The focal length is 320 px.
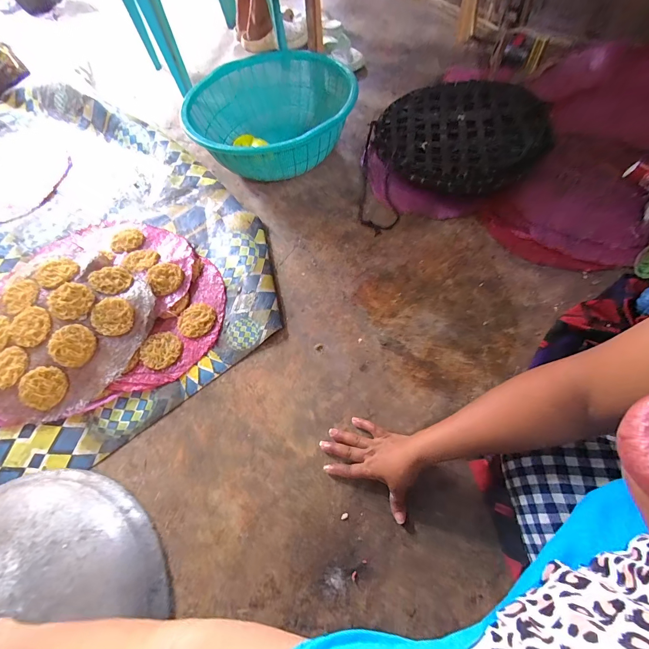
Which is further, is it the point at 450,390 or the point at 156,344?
the point at 156,344

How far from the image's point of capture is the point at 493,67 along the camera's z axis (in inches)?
37.84

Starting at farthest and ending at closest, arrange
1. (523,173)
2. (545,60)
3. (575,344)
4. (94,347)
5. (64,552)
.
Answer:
(545,60) > (523,173) > (94,347) > (575,344) > (64,552)

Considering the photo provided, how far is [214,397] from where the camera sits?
0.569 m

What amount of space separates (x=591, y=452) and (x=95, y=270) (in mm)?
862

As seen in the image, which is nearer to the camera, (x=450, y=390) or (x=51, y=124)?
(x=450, y=390)

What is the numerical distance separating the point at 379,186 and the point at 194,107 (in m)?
0.506

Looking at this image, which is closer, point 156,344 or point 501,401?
point 501,401

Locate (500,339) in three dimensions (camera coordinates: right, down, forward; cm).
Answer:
(31.7, 2.6, 57.0)

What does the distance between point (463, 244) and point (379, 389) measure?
0.371 m

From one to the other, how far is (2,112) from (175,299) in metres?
1.203

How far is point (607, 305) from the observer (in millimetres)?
546

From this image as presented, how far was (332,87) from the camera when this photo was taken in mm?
896

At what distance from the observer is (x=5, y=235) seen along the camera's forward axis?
811mm

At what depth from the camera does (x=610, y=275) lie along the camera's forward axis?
0.598 metres

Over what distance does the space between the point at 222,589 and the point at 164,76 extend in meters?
1.554

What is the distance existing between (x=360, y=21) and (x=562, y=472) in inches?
61.02

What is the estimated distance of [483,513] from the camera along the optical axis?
446mm

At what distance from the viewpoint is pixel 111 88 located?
1133mm

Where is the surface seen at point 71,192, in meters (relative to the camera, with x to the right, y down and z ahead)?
(-0.714, -0.372, 0.894)

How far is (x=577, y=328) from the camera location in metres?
0.534

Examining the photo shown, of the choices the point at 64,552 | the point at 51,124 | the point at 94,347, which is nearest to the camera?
the point at 64,552

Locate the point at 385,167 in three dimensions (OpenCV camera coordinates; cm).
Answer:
(14.5, -37.5, 75.5)
